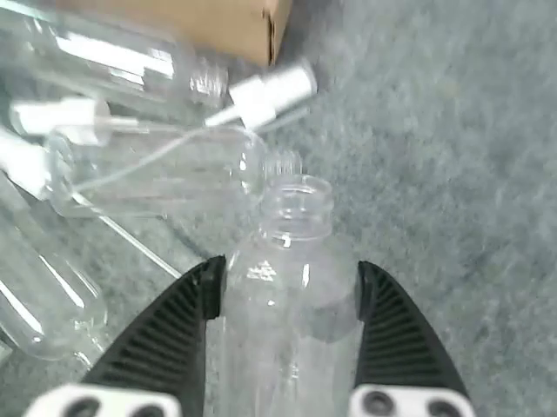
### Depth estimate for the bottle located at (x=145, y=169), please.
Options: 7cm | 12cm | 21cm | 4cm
21cm

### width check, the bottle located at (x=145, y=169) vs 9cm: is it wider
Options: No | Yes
No

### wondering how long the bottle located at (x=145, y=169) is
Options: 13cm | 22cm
13cm

